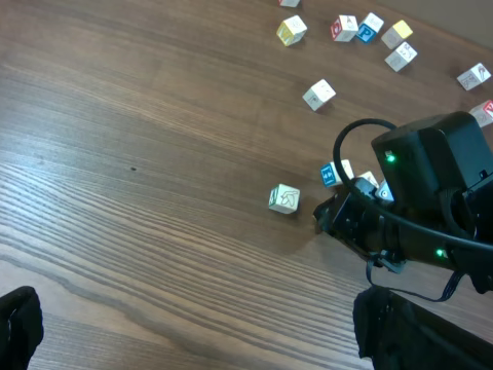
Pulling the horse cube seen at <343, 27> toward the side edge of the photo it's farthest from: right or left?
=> left
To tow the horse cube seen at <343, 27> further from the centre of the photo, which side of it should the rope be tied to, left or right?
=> right
